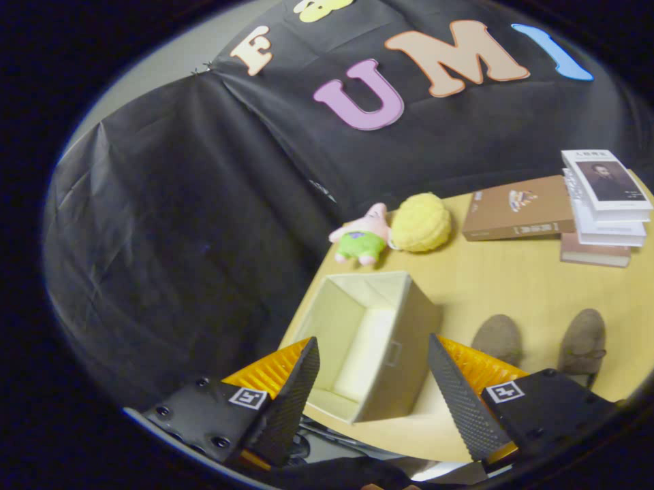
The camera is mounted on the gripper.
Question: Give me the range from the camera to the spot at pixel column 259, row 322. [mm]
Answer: 748 mm

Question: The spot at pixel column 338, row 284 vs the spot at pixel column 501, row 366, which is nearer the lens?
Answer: the spot at pixel column 501, row 366

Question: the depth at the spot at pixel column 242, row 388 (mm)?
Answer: 71 mm

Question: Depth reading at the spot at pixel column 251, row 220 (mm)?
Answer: 823 mm

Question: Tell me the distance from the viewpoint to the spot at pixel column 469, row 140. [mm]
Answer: 564 mm

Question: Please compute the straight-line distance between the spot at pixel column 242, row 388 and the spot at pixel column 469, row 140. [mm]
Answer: 853 mm

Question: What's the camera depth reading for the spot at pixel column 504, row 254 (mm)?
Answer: 357 mm

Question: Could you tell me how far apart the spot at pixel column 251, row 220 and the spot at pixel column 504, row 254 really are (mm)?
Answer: 817 mm

